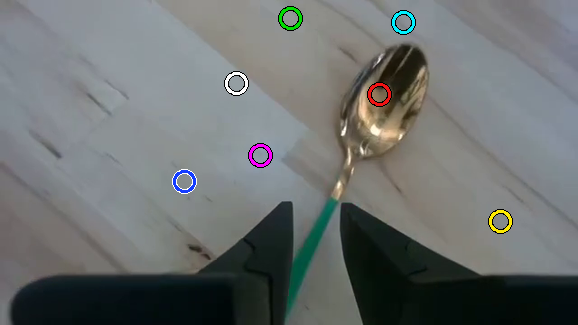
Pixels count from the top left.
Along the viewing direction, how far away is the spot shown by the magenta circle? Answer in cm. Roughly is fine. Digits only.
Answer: 14
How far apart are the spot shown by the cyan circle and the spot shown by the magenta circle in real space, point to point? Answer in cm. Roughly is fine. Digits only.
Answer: 11
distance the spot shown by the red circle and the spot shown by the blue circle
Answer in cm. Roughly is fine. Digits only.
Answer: 10
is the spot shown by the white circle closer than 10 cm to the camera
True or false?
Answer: False
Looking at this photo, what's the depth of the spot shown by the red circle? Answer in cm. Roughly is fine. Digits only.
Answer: 13
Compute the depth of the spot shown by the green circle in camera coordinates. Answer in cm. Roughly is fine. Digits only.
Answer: 16
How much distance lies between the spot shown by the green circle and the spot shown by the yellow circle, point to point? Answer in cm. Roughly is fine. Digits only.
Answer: 15
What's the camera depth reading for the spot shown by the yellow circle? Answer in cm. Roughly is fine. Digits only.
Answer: 14
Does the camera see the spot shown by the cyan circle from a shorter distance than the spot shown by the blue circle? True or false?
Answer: False
